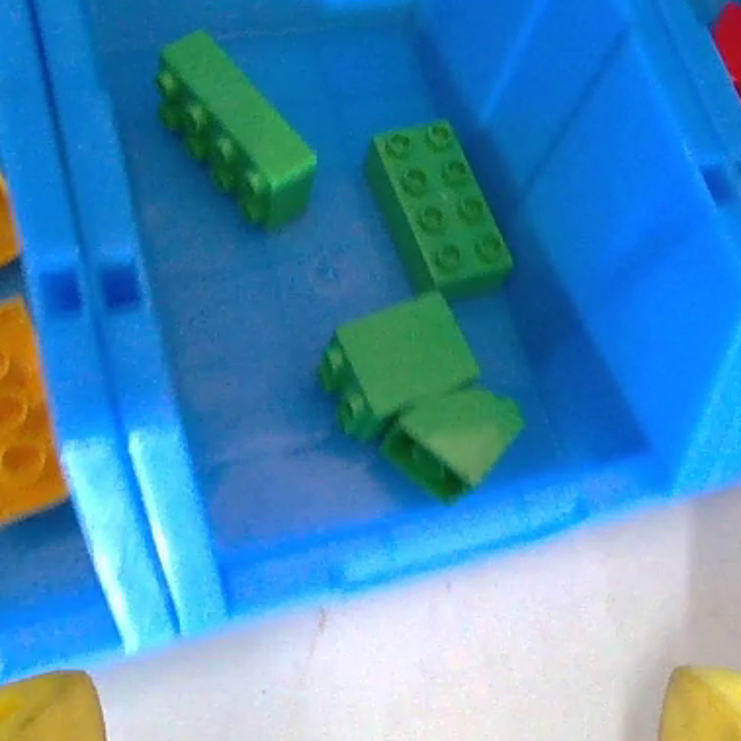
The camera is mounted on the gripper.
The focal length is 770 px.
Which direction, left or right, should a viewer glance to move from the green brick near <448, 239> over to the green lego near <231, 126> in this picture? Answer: Left
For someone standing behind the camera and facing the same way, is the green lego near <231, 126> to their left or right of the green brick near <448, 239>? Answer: Left
